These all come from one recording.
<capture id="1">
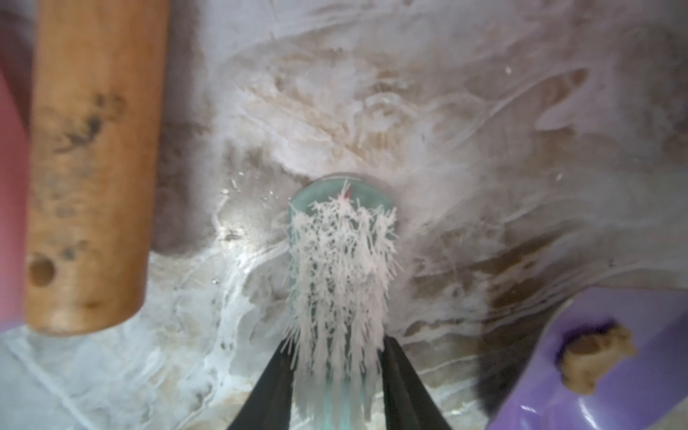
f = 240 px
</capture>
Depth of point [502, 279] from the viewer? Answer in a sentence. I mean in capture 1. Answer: In camera coordinates, point [502, 279] has a depth of 9 cm.
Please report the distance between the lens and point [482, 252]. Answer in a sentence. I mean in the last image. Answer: Along the camera's viewing axis, point [482, 252] is 9 cm out.
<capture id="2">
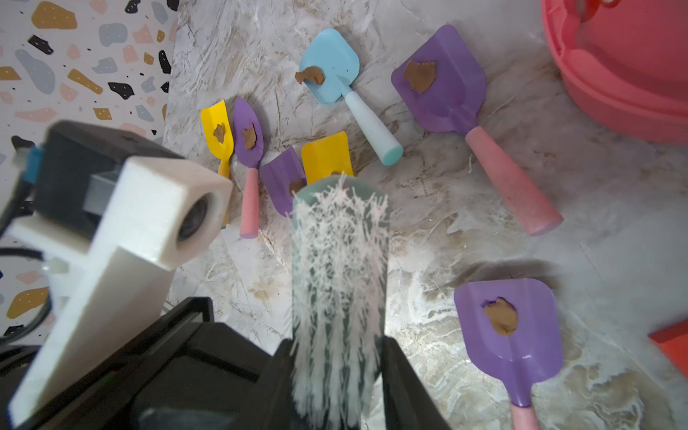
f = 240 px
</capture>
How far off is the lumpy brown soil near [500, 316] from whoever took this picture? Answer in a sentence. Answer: The camera is separated from the lumpy brown soil near [500, 316] by 21 cm.
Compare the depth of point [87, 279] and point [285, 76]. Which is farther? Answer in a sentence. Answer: Of the pair point [87, 279] and point [285, 76], the one farther out is point [285, 76].
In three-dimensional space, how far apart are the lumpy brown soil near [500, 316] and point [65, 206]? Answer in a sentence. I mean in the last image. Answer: The lumpy brown soil near [500, 316] and point [65, 206] sit about 27 cm from each other.
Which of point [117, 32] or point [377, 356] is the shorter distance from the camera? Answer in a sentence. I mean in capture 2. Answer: Between point [117, 32] and point [377, 356], the lens is nearest to point [377, 356].
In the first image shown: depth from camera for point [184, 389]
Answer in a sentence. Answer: Measured from the camera, point [184, 389] is 10 cm away.
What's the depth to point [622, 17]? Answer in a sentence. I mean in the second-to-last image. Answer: The distance between the lens and point [622, 17] is 7 cm.
